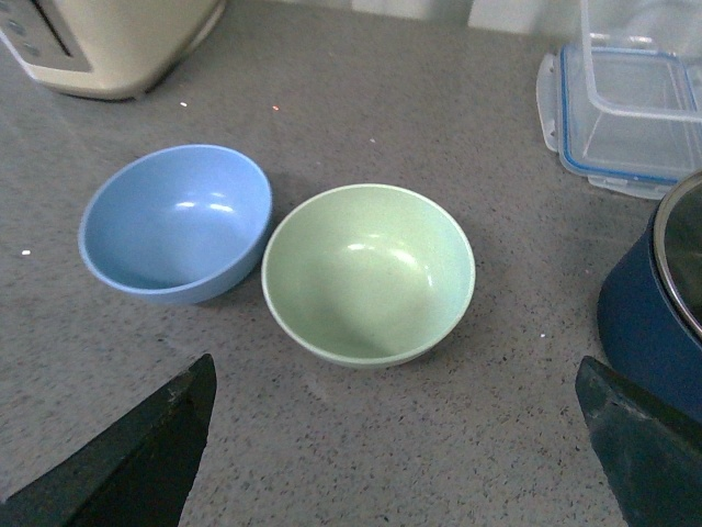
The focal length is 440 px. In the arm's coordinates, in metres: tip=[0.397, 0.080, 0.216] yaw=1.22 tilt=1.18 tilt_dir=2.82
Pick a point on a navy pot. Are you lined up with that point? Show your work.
Navy pot: pixel (652, 345)
Going straight down, the gripper lands at: (383, 506)
Gap right in the image ≈ 0.154 m
Gap up in the image ≈ 0.073 m
Image right, in the arm's axes = (cos(yaw), sin(yaw)) = (cos(1.22), sin(1.22)) = (0.344, 0.939)
Image up, in the arm's axes = (-sin(yaw), cos(yaw)) = (-0.939, 0.344)
Move = gap right * image right + gap up * image up = 0.154 * (0.344, 0.939) + 0.073 * (-0.939, 0.344) = (-0.016, 0.170) m
Target = tip + move = (0.397, 0.080) + (-0.016, 0.170) = (0.381, 0.250) m
Distance to move = sqrt((-0.016)^2 + 0.170^2) = 0.171 m
Lined up (within 0.02 m)? 0.171 >= 0.02, so no
